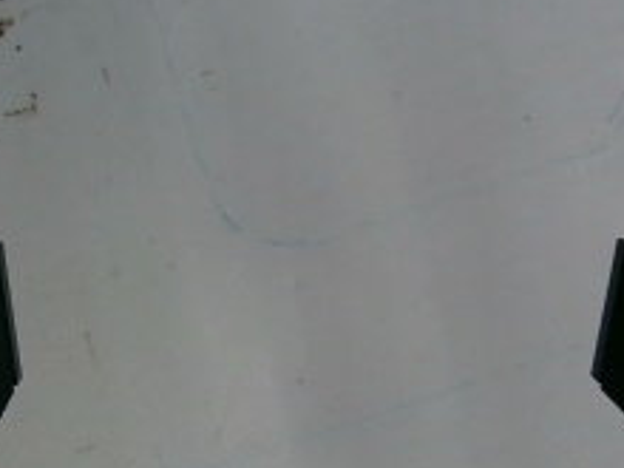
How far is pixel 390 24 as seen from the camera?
24.7 centimetres

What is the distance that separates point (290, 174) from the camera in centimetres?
24.3

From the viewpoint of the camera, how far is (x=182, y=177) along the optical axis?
0.237m

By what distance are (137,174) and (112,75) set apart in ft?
0.131

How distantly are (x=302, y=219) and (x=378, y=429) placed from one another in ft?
0.290

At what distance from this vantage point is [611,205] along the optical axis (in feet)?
0.853

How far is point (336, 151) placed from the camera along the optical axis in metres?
0.245

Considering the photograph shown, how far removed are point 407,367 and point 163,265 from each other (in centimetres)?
10.4

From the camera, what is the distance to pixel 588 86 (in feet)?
0.845

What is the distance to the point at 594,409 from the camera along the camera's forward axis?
10.26 inches

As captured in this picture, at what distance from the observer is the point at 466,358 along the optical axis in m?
0.253

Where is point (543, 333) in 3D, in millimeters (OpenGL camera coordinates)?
(90, -39, -257)

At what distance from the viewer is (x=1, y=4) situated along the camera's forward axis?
8.91 inches

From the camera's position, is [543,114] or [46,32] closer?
[46,32]

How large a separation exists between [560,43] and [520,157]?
0.157 ft

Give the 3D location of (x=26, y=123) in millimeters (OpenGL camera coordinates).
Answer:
(-111, 43, -228)

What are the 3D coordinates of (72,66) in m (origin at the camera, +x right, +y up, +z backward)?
(-0.094, 0.065, -0.230)

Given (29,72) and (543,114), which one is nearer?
(29,72)

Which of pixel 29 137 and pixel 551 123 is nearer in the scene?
pixel 29 137

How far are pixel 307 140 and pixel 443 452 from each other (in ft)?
0.442

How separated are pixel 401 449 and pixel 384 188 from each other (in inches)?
4.08
